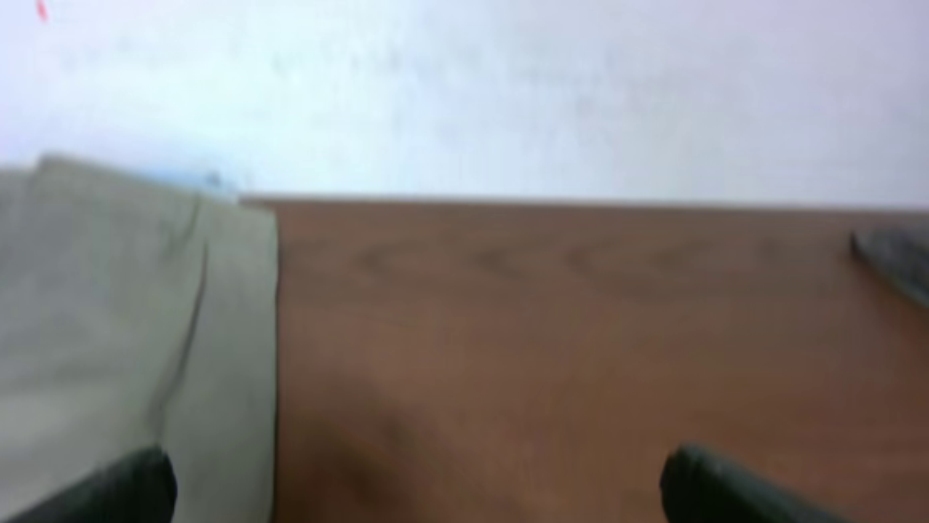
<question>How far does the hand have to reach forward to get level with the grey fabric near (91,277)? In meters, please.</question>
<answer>Estimated 0.258 meters.</answer>
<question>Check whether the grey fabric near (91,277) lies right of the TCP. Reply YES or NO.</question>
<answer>NO</answer>
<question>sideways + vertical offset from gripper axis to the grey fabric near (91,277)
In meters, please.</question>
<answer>Move 0.233 meters left and 0.080 meters down.</answer>
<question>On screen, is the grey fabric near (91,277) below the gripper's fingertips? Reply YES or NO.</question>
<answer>NO.</answer>
